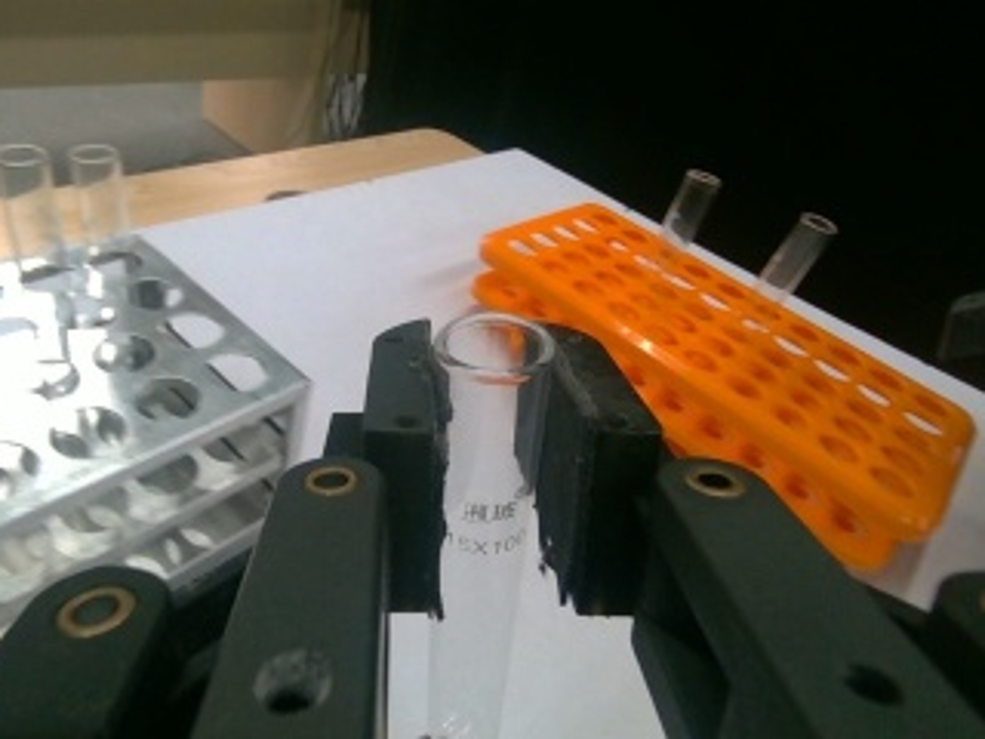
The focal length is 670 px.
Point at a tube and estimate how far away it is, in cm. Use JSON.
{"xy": [490, 346], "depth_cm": 10.1}
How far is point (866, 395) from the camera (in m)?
0.33
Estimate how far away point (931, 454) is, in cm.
29.9
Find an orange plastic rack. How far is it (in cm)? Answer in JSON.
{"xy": [774, 398], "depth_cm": 30.4}
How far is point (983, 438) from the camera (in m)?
0.41
